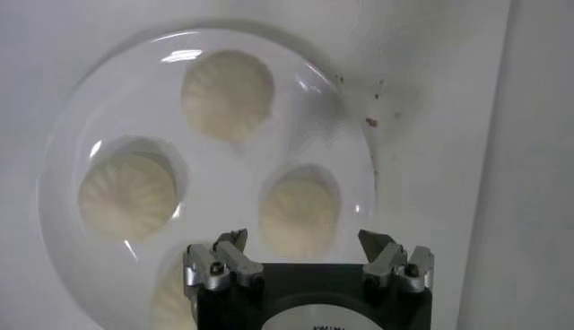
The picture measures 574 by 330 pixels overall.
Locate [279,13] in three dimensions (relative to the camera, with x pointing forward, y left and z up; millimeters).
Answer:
(309, 12, 161)

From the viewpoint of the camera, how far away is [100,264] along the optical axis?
0.282 m

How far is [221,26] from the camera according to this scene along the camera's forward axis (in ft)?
0.987

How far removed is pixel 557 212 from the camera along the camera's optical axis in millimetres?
328

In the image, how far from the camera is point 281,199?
0.314 metres

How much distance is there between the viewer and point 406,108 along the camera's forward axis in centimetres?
33.6

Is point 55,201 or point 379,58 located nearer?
point 55,201

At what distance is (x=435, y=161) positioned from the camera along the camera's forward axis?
1.131ft

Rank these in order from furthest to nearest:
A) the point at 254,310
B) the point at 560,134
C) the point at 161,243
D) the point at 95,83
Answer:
the point at 560,134 > the point at 161,243 > the point at 95,83 > the point at 254,310

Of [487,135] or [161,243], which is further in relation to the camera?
[487,135]

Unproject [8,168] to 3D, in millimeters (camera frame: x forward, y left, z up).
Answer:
(276, 266, -2)

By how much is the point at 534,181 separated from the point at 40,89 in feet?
1.737

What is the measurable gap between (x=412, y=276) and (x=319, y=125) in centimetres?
19.2

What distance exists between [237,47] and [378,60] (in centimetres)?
15.7

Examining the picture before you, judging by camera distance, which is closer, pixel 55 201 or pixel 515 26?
pixel 55 201

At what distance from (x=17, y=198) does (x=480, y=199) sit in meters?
0.499

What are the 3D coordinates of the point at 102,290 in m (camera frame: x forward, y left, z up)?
(0.283, 0.183, -0.120)

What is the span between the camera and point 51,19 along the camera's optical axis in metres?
0.276

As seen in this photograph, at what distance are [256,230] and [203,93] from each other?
15.0 cm

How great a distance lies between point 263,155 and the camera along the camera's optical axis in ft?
1.011

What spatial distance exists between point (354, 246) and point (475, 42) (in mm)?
281

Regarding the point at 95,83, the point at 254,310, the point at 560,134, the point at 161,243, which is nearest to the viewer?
the point at 254,310

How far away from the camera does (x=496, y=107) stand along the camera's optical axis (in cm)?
35.5
